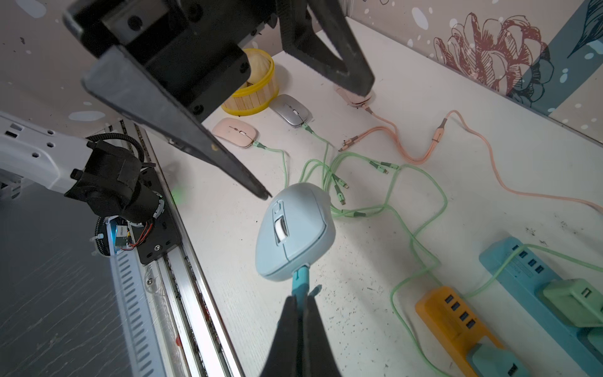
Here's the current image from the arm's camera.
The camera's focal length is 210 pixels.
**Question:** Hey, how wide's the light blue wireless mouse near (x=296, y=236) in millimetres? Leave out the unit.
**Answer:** 49

